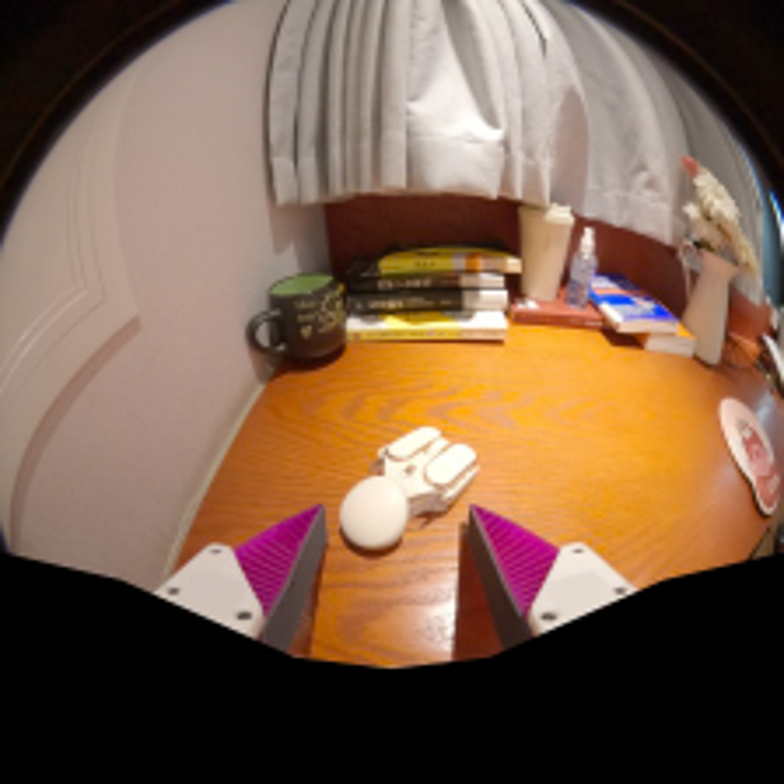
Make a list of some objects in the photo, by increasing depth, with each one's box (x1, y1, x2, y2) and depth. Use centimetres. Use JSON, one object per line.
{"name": "white plastic device", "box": [154, 542, 266, 637], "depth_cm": 6.9}
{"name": "white plastic device", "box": [528, 542, 637, 637], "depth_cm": 7.0}
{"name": "white plastic device", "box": [340, 427, 480, 550], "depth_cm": 20.3}
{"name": "black mug", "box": [248, 273, 346, 360], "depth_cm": 31.9}
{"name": "book", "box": [588, 273, 679, 332], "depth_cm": 36.2}
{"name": "clear spray bottle", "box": [567, 228, 598, 308], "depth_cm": 36.2}
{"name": "white travel cup", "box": [518, 203, 574, 301], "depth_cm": 36.2}
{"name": "book", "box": [346, 312, 508, 340], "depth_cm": 38.6}
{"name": "book", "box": [378, 245, 522, 276], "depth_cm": 40.4}
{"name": "book", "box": [346, 290, 508, 315], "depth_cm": 40.5}
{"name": "book", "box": [508, 287, 606, 329], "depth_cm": 41.7}
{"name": "book", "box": [343, 259, 508, 294], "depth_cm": 41.8}

